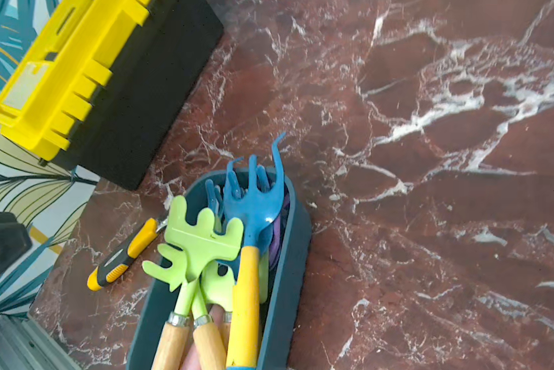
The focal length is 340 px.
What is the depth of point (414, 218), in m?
0.33
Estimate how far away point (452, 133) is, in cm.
34.5
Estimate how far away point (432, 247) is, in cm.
31.4
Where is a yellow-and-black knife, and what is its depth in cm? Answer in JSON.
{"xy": [130, 248], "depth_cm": 49.2}
